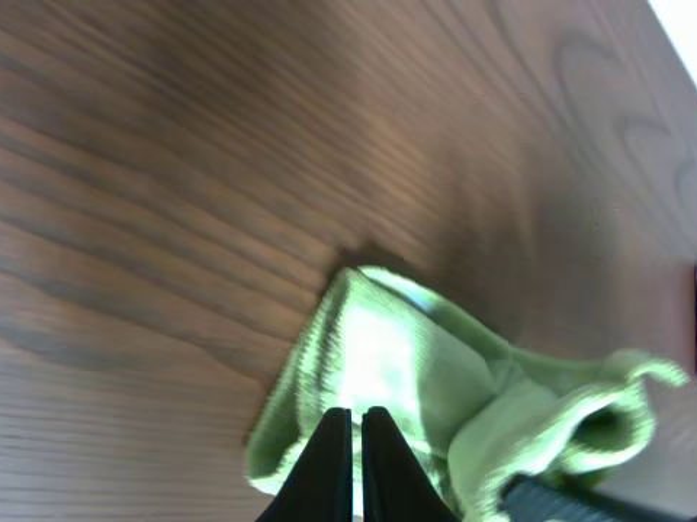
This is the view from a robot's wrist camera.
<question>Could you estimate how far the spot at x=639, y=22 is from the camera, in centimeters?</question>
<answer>Maybe 37.3 cm.</answer>
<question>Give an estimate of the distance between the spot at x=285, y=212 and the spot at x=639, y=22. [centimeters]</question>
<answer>Around 35.5 cm, point to point.</answer>
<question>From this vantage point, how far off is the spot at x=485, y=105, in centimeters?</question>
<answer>The depth is 27.1 cm.</answer>
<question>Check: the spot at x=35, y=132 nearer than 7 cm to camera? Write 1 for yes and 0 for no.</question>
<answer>0</answer>
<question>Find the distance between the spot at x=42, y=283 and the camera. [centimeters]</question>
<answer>15.1 cm from the camera.</answer>
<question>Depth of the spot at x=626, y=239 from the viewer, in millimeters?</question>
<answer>It's 402 mm away.</answer>
